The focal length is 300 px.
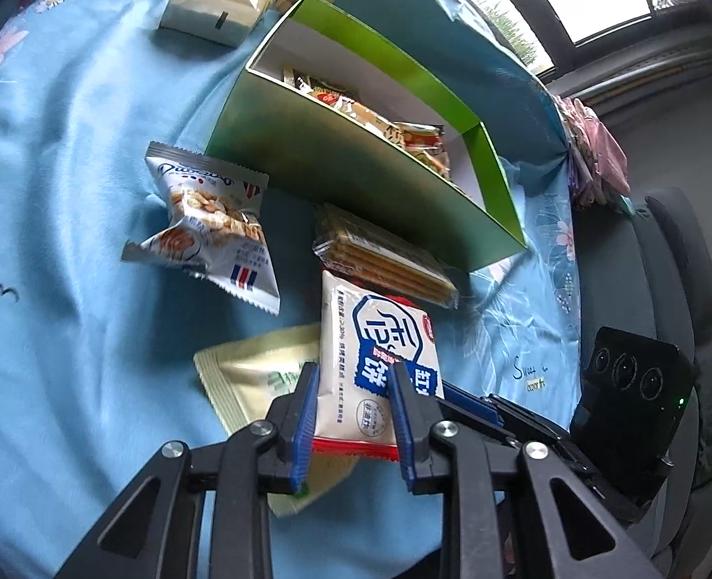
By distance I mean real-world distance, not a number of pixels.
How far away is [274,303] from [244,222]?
1.51 inches

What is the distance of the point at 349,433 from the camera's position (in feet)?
0.33

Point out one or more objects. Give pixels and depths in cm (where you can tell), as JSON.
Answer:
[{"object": "peanut bag", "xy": [208, 226], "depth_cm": 10.2}, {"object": "white carton", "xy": [212, 12]}, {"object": "pale green packet", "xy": [256, 377], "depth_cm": 12.5}, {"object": "green box", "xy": [358, 192], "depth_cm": 18.7}, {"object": "dark sofa", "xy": [675, 270]}]

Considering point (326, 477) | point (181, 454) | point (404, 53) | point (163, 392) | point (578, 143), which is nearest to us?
point (181, 454)

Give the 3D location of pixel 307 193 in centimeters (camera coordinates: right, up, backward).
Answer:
(-3.2, 6.3, -18.6)

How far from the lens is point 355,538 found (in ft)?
0.42

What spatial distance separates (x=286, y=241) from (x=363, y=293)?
0.06m

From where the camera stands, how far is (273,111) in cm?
12.5

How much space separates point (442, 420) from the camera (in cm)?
8.4

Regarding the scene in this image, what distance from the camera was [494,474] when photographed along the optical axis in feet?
0.20

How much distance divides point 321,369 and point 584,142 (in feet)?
2.99

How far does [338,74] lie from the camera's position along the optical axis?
0.27 m

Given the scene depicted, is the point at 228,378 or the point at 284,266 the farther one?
the point at 284,266

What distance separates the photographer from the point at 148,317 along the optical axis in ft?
0.36

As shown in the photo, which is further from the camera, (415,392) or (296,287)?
(296,287)

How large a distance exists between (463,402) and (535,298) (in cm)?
39.0

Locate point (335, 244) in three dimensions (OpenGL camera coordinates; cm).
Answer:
(-1.1, 2.4, -15.5)

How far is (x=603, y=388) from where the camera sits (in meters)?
0.13
